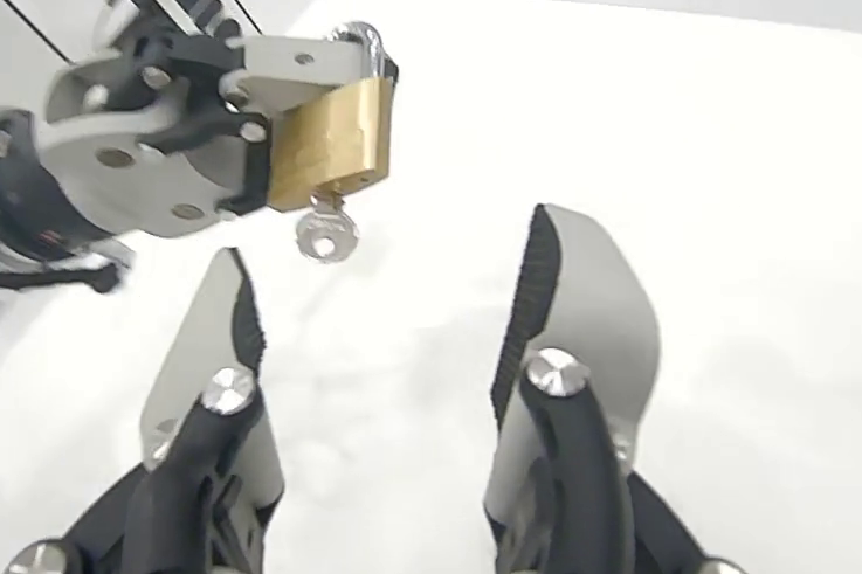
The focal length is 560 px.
The distance from the small brass padlock at column 337, row 145 to the silver key at column 324, row 232 is 34 millimeters.
Edge to edge, the silver key at column 324, row 232 spans 22 millimeters.
In this image, the depth of the silver key at column 324, row 232 is roughly 194 millimeters.
